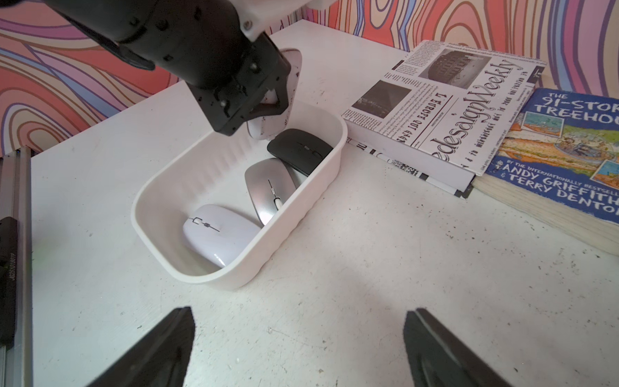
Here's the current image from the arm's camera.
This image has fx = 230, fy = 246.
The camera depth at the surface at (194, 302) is 24.8 centimetres.
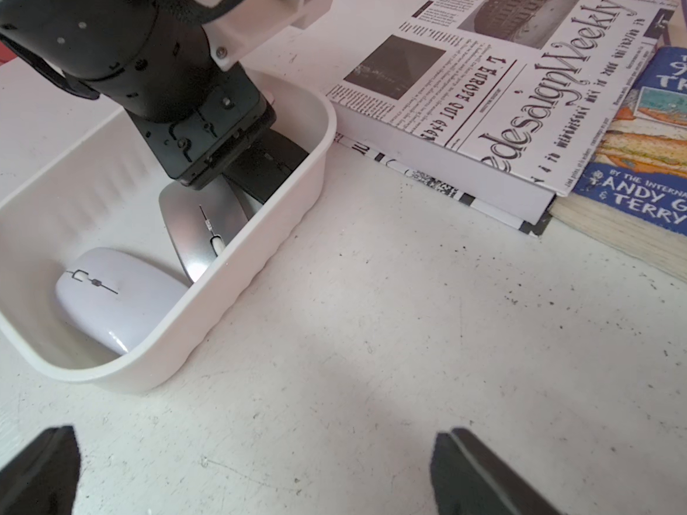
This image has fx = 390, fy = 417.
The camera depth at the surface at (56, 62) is 13.0 centimetres.
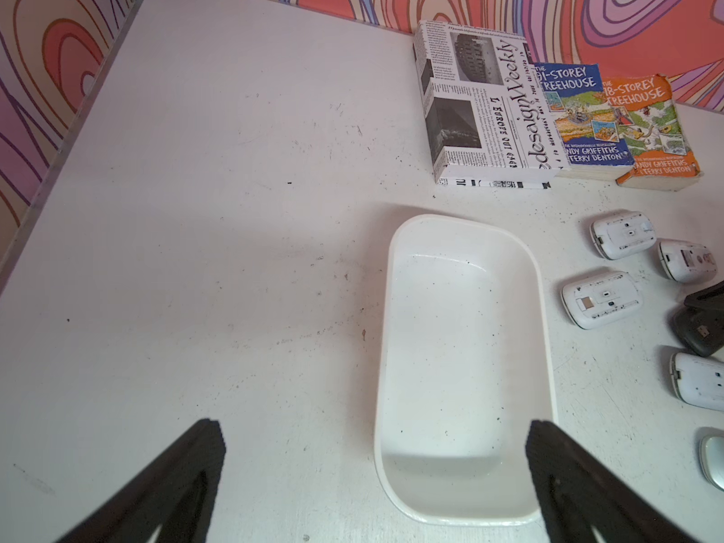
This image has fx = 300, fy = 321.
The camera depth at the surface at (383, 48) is 47.4 centimetres.
